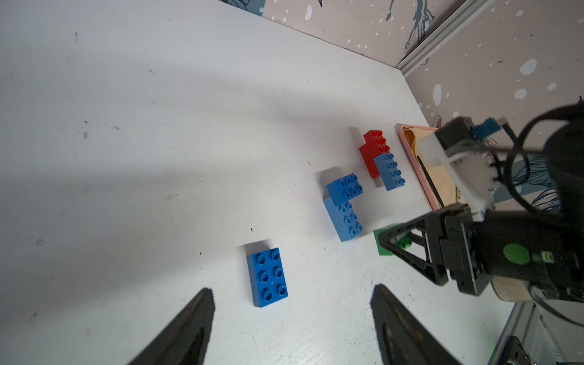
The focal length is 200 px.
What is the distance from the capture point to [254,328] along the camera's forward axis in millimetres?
206

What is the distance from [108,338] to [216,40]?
364 mm

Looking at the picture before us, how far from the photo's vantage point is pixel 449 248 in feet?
0.622

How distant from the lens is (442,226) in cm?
19.6

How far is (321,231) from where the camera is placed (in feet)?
0.955

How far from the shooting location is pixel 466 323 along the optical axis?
0.380m

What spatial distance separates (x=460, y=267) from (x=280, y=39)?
1.485ft

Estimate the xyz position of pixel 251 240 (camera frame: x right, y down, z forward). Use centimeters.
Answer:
(-4.5, 6.7, 23.7)

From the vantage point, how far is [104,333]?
0.154 meters

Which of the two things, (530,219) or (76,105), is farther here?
(76,105)

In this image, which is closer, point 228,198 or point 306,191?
point 228,198

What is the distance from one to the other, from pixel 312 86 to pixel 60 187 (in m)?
0.386

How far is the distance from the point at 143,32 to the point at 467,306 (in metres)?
0.693

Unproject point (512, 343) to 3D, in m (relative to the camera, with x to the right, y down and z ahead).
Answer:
(0.446, 0.312, 0.412)

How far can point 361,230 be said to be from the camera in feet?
0.982

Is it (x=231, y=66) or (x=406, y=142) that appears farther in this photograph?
(x=406, y=142)

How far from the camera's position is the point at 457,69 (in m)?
0.648
